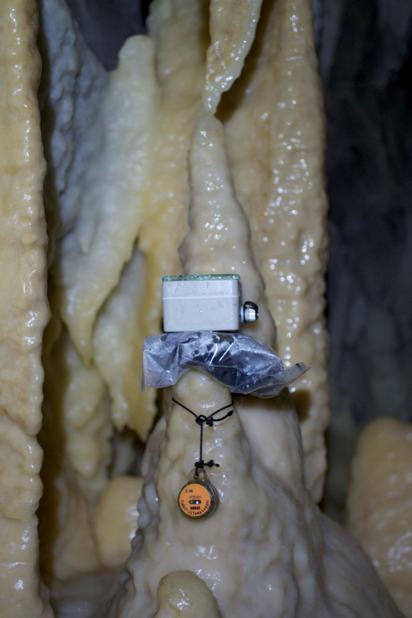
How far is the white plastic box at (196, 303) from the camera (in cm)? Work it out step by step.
Edge pixels: (162, 303), (241, 303)
Physical span ≈ 6.6 cm
Span in the image = 241 - 162 = 79 px
Focal length ≈ 720 px
Distance from the camera = focal length · physical span / span in the image = 720 · 6.6 / 79 = 60.2 cm
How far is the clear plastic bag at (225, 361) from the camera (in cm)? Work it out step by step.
Edge pixels: (142, 357), (307, 369)
Physical span ≈ 13.8 cm
Span in the image = √((307 - 142)² + (369 - 357)²) = 165 px
Distance from the camera = focal length · physical span / span in the image = 720 · 13.8 / 165 = 60.2 cm
